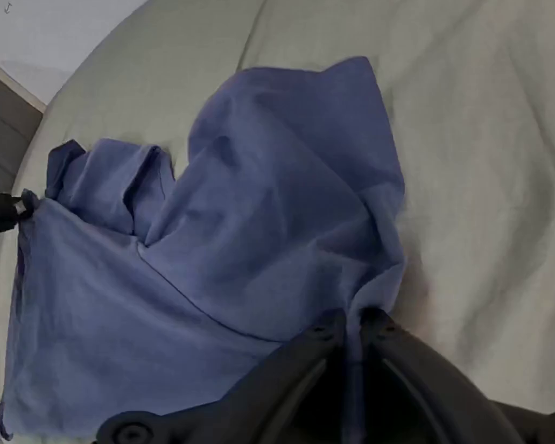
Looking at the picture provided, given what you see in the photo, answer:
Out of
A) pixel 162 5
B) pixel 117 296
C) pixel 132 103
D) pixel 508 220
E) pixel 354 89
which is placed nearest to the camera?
pixel 508 220

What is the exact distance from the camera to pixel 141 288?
0.213 meters

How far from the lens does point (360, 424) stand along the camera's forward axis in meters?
0.088

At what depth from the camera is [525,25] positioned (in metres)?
0.130

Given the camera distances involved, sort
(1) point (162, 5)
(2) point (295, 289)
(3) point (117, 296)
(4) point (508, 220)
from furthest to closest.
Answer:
1. (1) point (162, 5)
2. (3) point (117, 296)
3. (2) point (295, 289)
4. (4) point (508, 220)

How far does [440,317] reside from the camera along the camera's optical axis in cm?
11.8

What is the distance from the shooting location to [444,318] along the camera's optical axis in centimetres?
11.7

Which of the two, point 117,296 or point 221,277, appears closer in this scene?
point 221,277

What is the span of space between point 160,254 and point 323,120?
141 mm

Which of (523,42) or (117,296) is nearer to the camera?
(523,42)

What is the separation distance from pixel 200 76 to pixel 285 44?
104 millimetres

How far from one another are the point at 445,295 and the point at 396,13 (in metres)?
0.215

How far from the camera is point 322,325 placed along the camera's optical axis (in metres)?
0.099

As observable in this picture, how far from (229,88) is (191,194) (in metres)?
0.075

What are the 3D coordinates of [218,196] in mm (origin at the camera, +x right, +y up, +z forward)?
(-38, 16, 193)

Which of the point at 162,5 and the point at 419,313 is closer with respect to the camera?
the point at 419,313

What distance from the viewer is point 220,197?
192 mm

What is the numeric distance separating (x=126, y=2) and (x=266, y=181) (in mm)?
1009

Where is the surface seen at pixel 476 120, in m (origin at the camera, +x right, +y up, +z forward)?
(0.107, 0.055, 0.134)

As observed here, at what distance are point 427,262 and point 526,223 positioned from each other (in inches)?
2.04

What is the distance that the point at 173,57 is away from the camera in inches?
14.34

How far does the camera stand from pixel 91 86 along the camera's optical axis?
582 millimetres

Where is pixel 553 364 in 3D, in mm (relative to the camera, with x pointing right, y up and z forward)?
(110, -67, 83)
